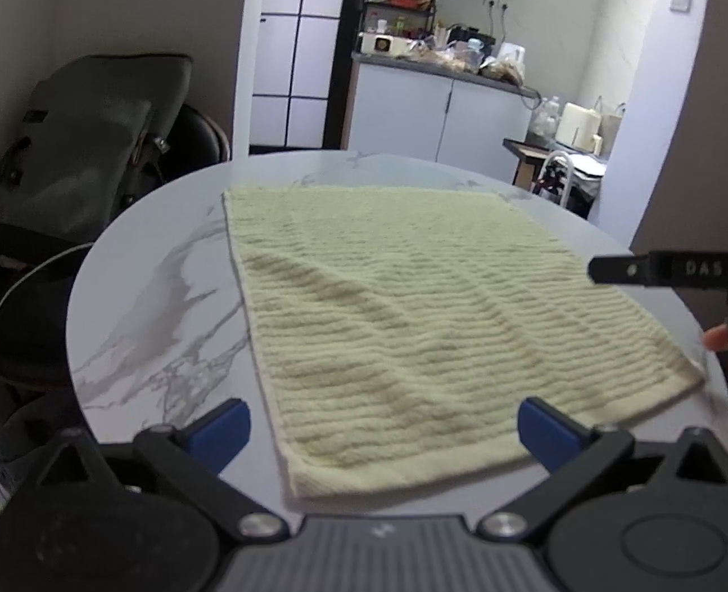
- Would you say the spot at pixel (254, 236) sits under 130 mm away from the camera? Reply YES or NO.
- NO.
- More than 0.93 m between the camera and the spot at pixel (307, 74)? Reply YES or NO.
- YES.
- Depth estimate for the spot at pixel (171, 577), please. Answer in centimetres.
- Roughly 4.3 cm from the viewpoint.
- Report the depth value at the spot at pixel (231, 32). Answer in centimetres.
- Close to 70.8 cm.
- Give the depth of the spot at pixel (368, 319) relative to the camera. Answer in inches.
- The camera is 10.1 in from the spot at pixel (368, 319).
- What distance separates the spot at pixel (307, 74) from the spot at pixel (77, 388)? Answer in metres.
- 2.571 m
